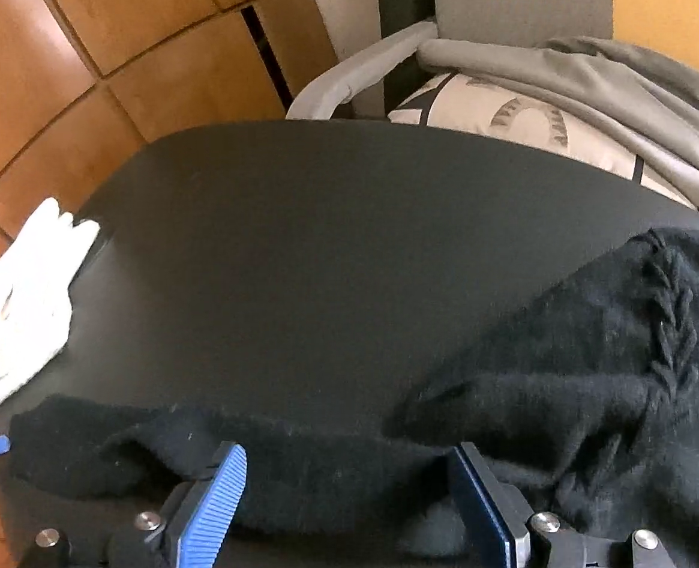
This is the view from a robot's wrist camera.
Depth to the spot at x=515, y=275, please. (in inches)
7.2 inches.
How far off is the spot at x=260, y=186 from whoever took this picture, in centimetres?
Close to 31.7 centimetres.
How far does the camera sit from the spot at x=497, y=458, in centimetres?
It's roughly 11.7 centimetres from the lens.
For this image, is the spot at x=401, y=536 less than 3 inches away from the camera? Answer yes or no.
no
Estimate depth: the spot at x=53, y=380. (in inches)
The depth is 9.7 inches.
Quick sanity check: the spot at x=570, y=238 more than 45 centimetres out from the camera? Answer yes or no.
no
